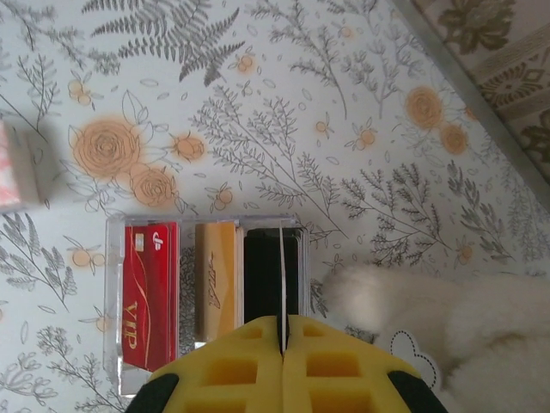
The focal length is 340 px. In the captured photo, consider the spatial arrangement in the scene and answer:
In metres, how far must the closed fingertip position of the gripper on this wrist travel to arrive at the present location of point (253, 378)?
0.024

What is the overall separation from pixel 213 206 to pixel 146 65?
11.5 centimetres

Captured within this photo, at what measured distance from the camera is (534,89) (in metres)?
0.297

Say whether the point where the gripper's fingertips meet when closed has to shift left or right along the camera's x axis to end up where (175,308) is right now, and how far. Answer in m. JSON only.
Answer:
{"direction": "left", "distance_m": 0.058}

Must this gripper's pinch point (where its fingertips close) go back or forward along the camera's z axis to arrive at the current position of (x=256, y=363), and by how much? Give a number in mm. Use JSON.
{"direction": "back", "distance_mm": 25}

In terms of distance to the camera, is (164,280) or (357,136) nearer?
(164,280)

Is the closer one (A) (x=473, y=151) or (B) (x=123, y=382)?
(B) (x=123, y=382)

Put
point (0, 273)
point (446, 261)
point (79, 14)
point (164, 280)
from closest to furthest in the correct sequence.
point (164, 280), point (0, 273), point (79, 14), point (446, 261)

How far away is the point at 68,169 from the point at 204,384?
22.0 centimetres

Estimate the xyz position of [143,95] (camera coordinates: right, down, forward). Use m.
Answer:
(-0.099, -0.081, 0.245)

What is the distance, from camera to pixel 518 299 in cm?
14.0

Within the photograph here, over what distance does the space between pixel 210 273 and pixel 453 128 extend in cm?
25.7

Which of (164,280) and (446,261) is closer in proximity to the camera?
(164,280)

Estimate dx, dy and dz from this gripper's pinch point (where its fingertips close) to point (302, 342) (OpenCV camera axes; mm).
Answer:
(4, -5, -18)

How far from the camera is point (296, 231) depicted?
190 mm

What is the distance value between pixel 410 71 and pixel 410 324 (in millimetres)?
226

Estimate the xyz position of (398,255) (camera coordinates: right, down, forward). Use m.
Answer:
(0.104, 0.042, 0.287)

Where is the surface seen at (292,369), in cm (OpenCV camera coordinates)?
(0.3, 3.1, 6.4)

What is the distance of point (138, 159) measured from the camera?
0.241 meters

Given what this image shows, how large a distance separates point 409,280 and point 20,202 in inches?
9.99

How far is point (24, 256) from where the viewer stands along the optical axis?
219 millimetres

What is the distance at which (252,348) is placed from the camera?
7.3 cm

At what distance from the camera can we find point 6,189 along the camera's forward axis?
195mm

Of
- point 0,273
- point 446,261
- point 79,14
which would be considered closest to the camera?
point 0,273

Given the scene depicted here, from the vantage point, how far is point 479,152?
0.317 metres

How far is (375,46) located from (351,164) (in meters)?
0.110

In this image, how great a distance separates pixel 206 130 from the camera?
255 mm
